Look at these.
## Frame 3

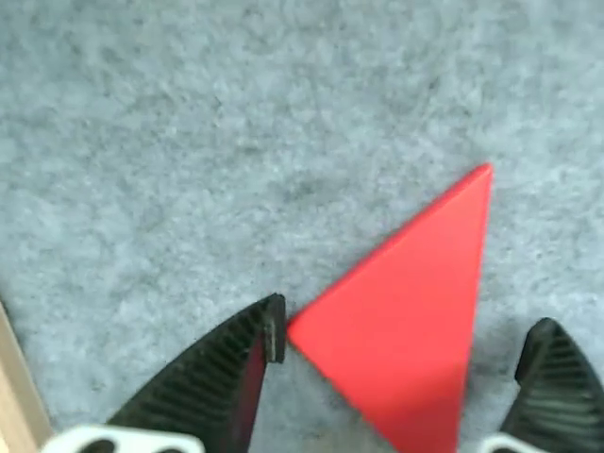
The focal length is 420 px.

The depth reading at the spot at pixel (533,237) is 115 mm.
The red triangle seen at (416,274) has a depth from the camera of 111 mm.
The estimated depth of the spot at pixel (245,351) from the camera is 98 mm.
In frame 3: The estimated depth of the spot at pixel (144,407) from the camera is 81 mm.
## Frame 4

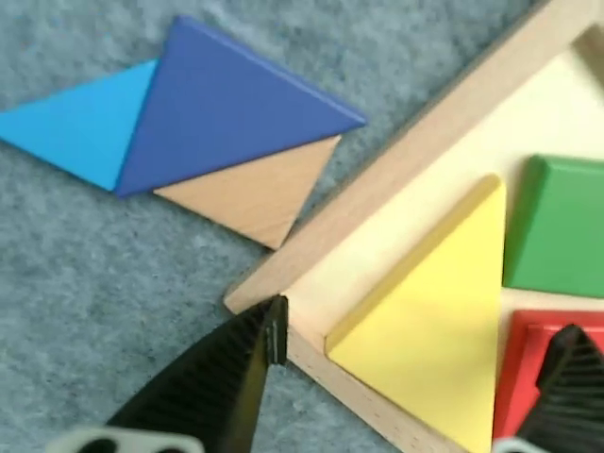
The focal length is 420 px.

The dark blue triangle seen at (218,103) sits 96 mm from the camera.
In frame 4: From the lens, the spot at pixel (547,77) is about 100 mm away.
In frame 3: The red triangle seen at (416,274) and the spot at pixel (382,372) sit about 31 mm from each other.
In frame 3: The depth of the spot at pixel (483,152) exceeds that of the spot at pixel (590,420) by 30 mm.
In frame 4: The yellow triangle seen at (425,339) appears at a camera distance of 120 mm.
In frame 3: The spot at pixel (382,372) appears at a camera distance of 120 mm.
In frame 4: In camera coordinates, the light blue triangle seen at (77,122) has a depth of 99 mm.
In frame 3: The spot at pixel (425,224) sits 107 mm from the camera.
